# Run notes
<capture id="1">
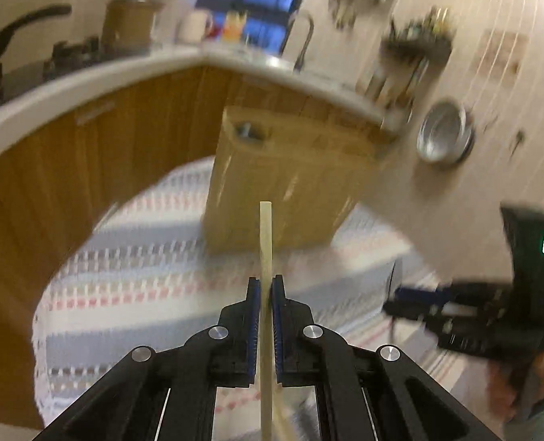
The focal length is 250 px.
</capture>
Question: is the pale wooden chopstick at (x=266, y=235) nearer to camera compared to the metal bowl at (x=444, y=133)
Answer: Yes

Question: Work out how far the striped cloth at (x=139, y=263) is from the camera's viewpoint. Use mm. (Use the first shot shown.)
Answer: 238

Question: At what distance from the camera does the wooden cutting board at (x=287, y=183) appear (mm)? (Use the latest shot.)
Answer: 233

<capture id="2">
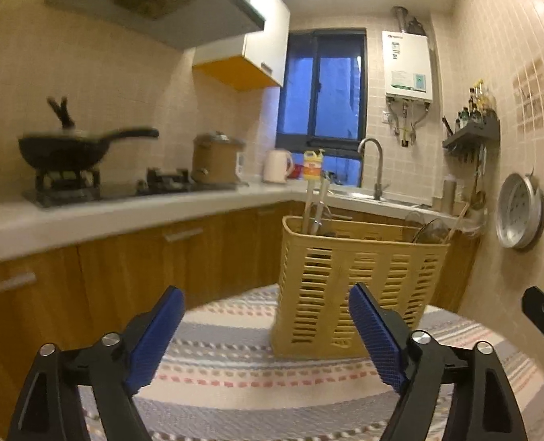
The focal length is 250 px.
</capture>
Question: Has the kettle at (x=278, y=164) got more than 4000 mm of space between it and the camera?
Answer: No

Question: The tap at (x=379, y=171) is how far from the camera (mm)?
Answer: 1448

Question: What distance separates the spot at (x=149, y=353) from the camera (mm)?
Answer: 72

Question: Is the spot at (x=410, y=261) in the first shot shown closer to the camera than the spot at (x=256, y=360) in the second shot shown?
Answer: No

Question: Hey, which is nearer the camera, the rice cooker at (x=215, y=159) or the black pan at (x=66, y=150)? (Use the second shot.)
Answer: black pan

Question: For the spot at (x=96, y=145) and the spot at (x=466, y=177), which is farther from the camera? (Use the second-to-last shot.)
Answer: spot at (x=466, y=177)

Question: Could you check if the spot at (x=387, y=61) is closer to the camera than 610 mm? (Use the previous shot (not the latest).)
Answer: No

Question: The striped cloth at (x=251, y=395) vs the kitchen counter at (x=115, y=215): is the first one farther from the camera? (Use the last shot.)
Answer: No

